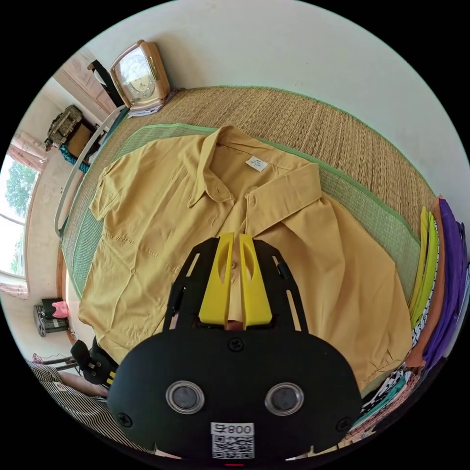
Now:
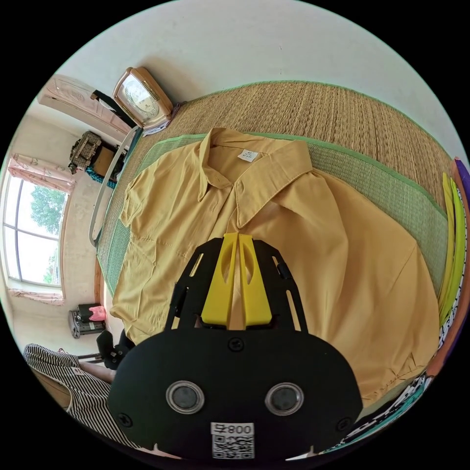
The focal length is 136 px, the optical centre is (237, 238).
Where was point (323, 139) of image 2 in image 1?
[329, 162]
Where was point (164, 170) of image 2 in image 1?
[151, 160]
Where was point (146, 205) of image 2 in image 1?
[125, 198]
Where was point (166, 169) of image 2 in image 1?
[155, 160]
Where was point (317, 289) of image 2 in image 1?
[316, 301]
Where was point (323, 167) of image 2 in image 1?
[327, 190]
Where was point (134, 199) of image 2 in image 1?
[109, 187]
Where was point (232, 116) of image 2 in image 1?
[238, 115]
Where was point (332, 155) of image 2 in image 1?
[336, 180]
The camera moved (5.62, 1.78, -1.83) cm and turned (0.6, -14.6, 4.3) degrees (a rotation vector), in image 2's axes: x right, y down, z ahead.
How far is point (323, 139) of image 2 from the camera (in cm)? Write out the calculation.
In image 1: (329, 162)
Lens distortion: too large to triangulate
Depth ≈ 16.9 cm
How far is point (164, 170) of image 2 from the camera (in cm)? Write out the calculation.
In image 1: (151, 160)
Lens distortion: too large to triangulate
Depth ≈ 31.4 cm
